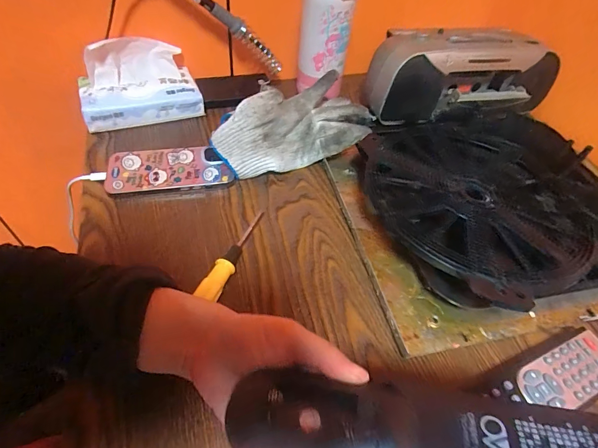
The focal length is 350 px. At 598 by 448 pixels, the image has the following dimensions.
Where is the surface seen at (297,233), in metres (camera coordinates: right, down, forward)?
(-0.002, 0.011, 0.380)

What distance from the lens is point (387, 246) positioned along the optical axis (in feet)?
1.22

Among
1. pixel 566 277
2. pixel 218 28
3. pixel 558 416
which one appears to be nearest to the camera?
pixel 558 416

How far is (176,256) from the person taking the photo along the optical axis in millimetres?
356

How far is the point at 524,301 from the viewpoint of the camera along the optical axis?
0.914 ft

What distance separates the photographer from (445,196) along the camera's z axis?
1.157 feet

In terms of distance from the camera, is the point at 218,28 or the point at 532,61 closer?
the point at 532,61

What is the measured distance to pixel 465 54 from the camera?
433 millimetres

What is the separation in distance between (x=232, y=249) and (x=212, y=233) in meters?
0.04

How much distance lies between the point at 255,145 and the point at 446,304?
26.9 cm

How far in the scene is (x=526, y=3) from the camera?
59.3 centimetres

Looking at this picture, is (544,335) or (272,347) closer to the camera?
(272,347)

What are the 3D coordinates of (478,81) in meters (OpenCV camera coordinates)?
(0.254, -0.201, 0.492)

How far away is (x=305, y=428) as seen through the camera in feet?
0.56

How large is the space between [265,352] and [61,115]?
59.9 cm

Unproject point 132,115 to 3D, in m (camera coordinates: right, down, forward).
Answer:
(-0.222, -0.145, 0.463)

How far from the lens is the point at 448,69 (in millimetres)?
446

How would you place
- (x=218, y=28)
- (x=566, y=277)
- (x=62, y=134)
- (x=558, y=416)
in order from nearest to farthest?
(x=558, y=416), (x=566, y=277), (x=218, y=28), (x=62, y=134)

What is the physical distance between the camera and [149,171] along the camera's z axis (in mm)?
416

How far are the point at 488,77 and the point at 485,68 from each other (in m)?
0.04

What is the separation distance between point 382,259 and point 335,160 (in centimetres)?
16.1

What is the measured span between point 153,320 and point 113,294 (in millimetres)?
38

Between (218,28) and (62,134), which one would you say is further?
(62,134)
